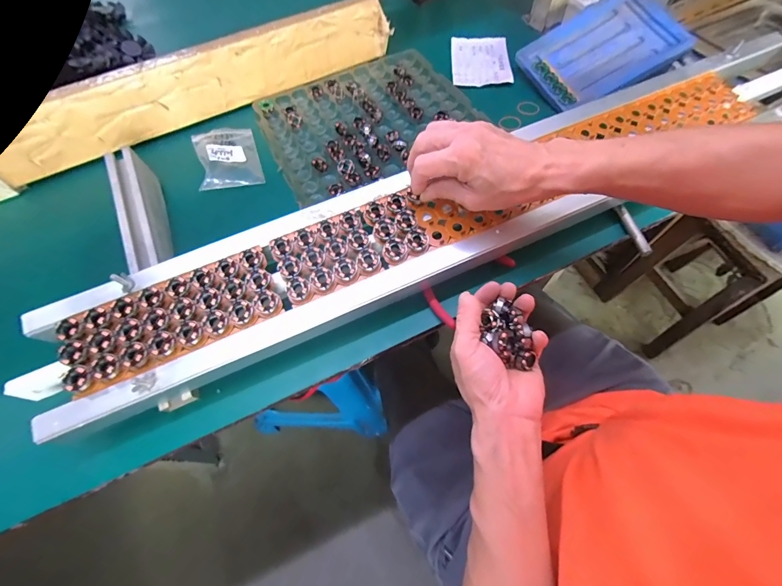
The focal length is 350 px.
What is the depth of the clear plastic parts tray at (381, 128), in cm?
56.4
